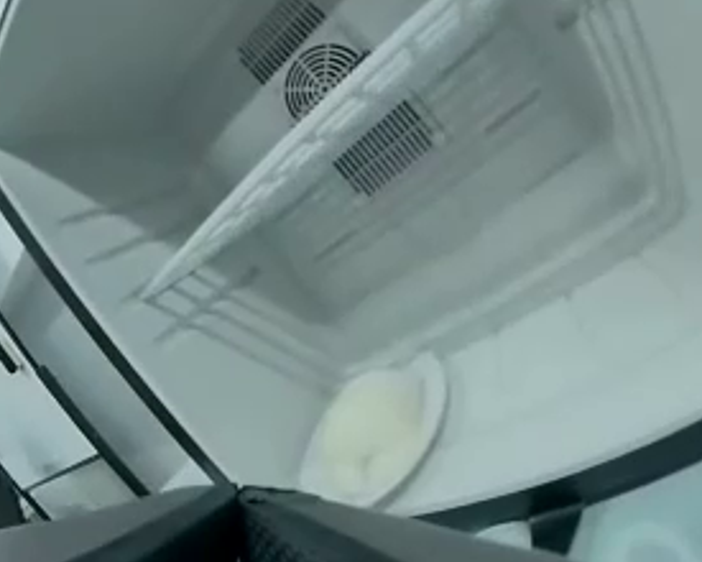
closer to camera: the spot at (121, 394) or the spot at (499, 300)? the spot at (499, 300)
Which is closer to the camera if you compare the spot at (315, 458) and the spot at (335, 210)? the spot at (315, 458)
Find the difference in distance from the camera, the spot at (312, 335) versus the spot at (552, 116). 112mm
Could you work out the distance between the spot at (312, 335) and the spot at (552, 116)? 300mm
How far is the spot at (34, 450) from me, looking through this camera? 1038mm
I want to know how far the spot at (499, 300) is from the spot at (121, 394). 1302mm
